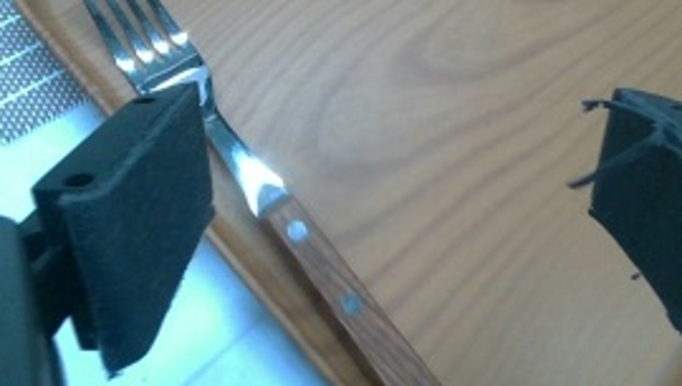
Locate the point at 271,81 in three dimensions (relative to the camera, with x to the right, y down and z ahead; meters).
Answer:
(-0.024, -0.039, 0.192)

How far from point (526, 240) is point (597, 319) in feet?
0.12

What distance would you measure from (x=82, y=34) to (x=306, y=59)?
75 millimetres

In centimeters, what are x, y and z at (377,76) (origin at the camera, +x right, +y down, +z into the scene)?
(1.4, -4.3, 20.1)

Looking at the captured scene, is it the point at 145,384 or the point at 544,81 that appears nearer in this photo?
the point at 145,384

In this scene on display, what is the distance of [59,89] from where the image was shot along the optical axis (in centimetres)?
18.1

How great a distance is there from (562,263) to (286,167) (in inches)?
4.05

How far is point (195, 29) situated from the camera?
0.633ft

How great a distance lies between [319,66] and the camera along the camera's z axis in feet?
0.65

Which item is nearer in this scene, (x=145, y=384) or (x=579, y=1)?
(x=145, y=384)

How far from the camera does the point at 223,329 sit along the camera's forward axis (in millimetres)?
169

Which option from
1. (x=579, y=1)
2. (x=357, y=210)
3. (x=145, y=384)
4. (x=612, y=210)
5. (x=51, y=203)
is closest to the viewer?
(x=51, y=203)

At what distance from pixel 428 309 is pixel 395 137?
0.198 feet

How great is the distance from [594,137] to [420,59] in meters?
0.08

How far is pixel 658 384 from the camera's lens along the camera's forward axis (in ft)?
0.61

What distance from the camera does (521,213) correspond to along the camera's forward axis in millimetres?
196

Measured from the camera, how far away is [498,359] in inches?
7.00

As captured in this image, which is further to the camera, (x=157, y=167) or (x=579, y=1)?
(x=579, y=1)

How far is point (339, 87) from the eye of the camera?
197 mm

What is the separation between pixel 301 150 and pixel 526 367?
103 mm

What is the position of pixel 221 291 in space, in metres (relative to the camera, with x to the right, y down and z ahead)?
(-0.037, 0.030, 0.172)

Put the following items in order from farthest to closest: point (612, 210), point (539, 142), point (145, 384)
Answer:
point (539, 142), point (145, 384), point (612, 210)

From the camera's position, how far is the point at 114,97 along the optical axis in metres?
0.18
